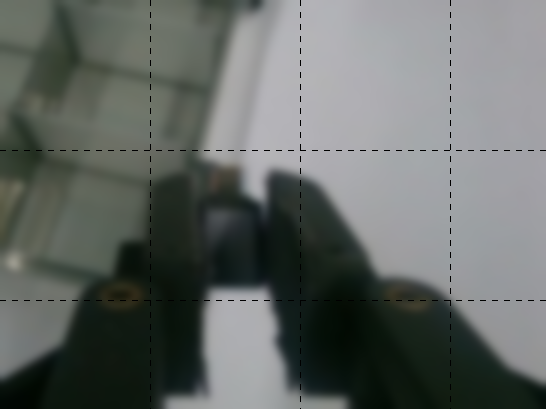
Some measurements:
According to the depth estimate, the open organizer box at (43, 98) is 18.9 centimetres from the camera.
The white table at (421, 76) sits 24.8 centimetres from the camera.
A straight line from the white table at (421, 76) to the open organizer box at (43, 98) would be 16.9 centimetres long.
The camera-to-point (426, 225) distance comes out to 22.5 centimetres.
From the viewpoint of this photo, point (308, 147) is 22.6 centimetres away.
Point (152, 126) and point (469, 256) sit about 14.1 centimetres from each other.
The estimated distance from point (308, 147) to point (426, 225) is 5.8 centimetres.
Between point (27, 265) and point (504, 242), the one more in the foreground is point (27, 265).
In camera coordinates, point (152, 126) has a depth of 21.5 centimetres.
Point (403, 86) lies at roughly 24.5 centimetres from the camera.
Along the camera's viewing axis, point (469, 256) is 22.4 centimetres out.
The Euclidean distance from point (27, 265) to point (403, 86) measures 18.0 centimetres.
